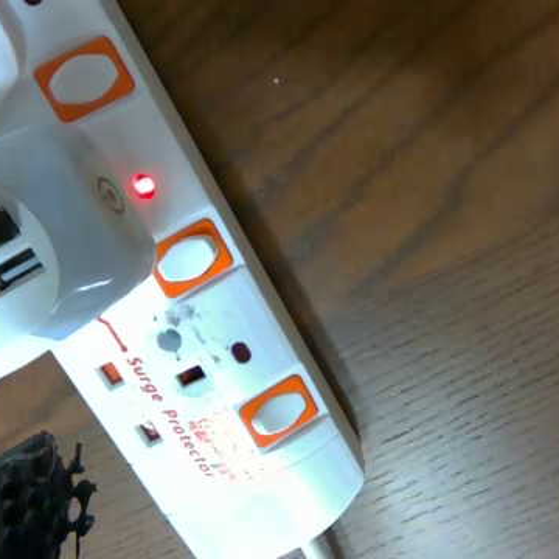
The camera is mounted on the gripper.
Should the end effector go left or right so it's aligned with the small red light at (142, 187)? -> Left
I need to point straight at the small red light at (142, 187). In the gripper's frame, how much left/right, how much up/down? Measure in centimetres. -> 4.3 cm to the left, 3.6 cm up
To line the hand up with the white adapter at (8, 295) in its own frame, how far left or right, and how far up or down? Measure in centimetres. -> 6.4 cm to the left, 2.1 cm up
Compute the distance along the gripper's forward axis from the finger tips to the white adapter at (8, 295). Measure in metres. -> Around 0.027 m
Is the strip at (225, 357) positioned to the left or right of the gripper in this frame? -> Left
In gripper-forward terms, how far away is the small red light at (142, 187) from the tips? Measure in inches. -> Around 2.6 in
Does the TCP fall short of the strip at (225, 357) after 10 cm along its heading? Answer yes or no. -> No
